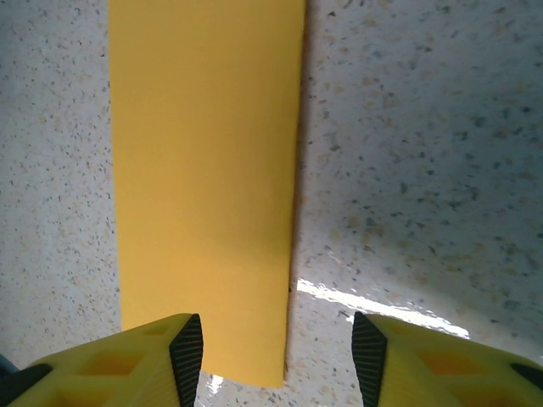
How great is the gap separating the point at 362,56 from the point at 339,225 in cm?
5.6

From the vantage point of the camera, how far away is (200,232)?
143 millimetres

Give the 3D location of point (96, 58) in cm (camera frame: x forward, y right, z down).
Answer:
(17.5, -9.4, -7.9)

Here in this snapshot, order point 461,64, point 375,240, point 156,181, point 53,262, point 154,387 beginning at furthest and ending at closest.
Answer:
point 53,262
point 156,181
point 375,240
point 461,64
point 154,387

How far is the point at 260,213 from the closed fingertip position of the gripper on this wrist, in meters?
0.05

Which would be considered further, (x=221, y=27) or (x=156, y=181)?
(x=156, y=181)

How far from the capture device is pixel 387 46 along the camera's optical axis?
0.325ft

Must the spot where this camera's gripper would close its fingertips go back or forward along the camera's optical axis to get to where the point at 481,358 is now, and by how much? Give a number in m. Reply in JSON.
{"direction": "back", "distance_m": 0.029}

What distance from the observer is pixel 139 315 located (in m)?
0.18

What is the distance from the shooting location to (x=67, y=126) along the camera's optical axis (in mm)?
202

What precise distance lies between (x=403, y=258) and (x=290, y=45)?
0.08 m

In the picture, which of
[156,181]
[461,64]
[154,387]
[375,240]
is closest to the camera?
[154,387]

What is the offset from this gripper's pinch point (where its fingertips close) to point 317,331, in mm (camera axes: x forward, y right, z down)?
(38, 16, 15)

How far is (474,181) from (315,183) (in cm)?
5.0

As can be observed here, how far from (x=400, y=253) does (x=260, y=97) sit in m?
0.07

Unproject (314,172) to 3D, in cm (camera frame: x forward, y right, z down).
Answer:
(11.9, 1.5, -1.2)

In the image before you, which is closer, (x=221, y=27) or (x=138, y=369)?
(x=138, y=369)

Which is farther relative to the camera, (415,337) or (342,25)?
(342,25)

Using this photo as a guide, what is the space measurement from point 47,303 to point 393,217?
282 mm

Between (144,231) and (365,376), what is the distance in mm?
125

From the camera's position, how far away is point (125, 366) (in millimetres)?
71

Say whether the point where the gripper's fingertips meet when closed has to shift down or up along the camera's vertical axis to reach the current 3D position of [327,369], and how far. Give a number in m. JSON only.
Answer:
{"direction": "down", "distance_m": 0.030}

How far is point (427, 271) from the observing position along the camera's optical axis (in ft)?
0.34

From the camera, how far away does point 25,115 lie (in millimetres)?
229

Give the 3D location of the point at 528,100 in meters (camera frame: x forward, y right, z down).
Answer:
(0.084, 0.065, -0.027)

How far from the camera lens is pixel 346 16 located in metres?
0.10

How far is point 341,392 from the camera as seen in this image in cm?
13.0
